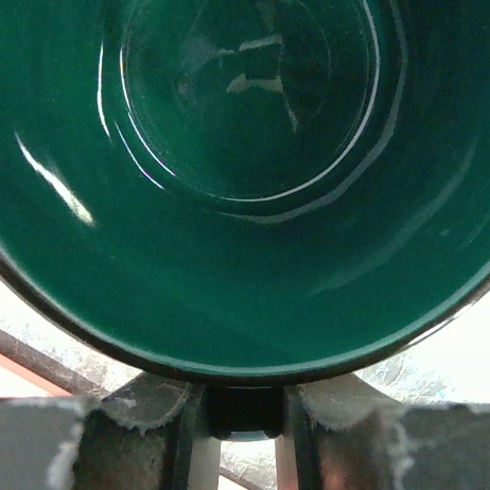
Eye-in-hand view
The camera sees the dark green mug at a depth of 14.0 centimeters.
